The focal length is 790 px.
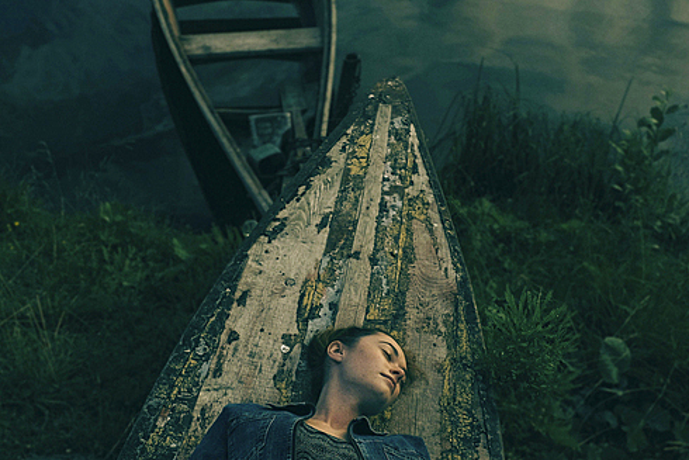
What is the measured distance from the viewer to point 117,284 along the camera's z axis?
4.13 meters

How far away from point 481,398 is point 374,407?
628 mm

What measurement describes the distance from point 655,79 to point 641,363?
5.21 meters

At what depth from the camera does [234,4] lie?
28.6 feet

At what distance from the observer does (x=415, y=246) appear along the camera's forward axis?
3769 millimetres

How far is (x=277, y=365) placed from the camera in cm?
307

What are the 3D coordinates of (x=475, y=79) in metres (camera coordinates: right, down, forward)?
(1.36, -1.56, 8.29)

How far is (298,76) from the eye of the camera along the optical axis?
7.17 meters

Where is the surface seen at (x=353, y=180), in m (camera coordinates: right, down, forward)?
(0.05, -0.25, 4.09)

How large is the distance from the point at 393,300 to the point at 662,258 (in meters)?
2.15

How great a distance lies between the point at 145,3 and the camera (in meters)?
8.65

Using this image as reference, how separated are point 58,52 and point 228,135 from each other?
3.62 meters

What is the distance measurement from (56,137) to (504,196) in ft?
13.2

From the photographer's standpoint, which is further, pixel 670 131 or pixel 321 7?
pixel 321 7

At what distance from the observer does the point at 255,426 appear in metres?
2.43

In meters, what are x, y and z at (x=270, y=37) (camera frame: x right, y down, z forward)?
(-0.60, -1.56, 6.46)

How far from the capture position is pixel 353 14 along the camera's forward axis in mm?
8887

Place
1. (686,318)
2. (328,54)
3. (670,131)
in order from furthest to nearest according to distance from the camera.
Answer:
(328,54) > (670,131) > (686,318)

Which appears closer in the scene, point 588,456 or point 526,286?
point 588,456

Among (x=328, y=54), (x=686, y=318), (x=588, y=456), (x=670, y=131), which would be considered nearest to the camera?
(x=588, y=456)

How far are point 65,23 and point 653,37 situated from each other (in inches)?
249

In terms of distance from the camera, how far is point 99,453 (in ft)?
10.7

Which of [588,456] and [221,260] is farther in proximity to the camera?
[221,260]
